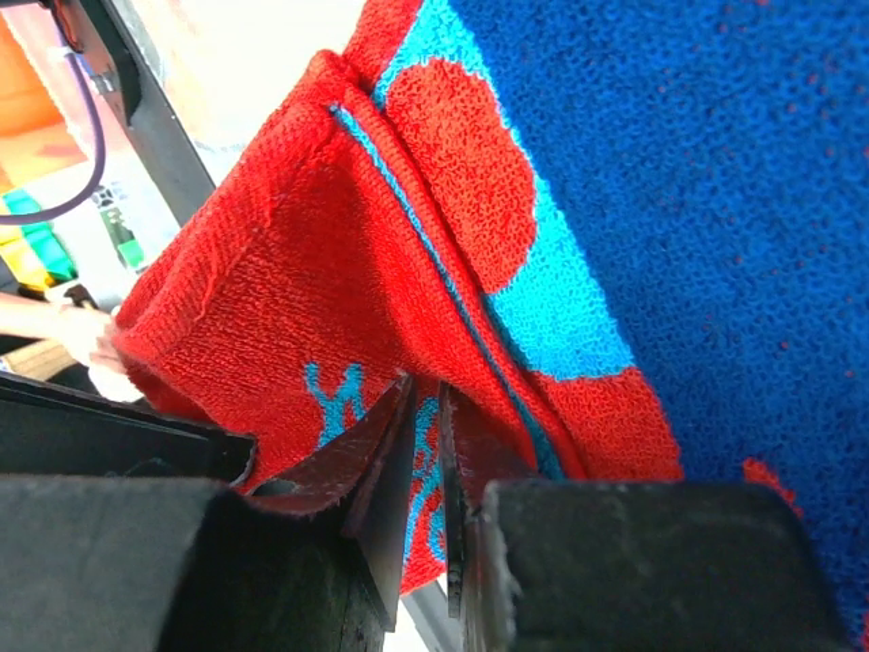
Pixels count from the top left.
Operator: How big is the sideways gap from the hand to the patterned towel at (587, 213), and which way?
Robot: Close to 26 mm right.
